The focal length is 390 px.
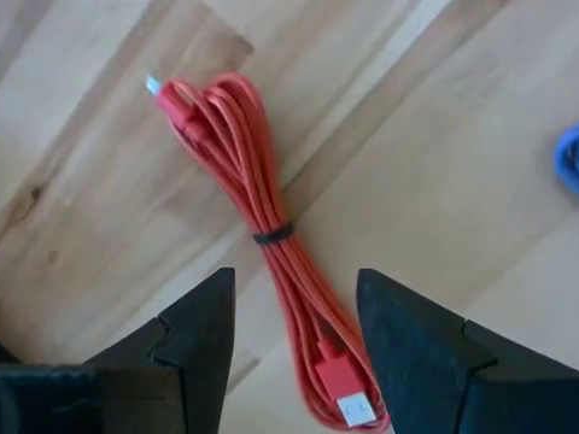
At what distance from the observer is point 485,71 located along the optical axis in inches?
6.11

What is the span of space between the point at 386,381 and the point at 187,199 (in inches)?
4.42

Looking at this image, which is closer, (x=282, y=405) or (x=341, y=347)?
(x=341, y=347)

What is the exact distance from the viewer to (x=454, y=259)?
0.17m

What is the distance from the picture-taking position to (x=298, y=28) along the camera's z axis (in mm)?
153

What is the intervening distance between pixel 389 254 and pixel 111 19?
0.491 ft

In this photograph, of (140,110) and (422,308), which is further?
(140,110)

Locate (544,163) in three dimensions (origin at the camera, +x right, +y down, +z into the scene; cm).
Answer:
(10.0, -2.1, 16.1)

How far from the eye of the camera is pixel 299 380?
0.16 meters

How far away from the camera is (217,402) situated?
0.271 feet

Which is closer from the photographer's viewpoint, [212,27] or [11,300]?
[212,27]

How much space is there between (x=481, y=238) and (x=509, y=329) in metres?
0.04

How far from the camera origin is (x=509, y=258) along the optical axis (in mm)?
167

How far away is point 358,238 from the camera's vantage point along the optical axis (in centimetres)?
16.7

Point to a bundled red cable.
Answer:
(267, 240)

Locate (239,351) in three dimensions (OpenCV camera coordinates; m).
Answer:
(-0.023, 0.062, 0.177)

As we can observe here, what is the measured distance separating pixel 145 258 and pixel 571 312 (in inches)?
7.20

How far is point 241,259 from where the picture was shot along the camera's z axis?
6.66 inches
